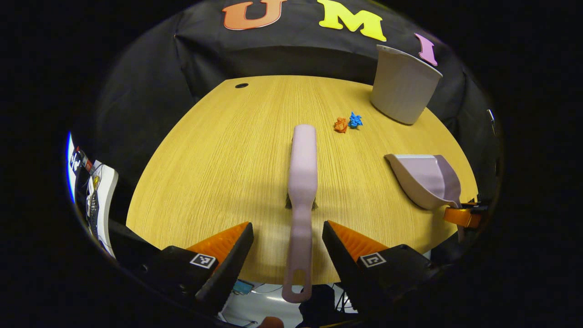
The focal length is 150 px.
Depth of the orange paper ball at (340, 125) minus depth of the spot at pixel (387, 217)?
10.5 centimetres.
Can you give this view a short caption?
A robot gripper at a wooden table with a small brush, a dustpan, a bin and two small crumpled scraps.
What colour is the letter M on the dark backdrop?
Yellow
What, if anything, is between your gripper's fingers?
A pale pink brush handle
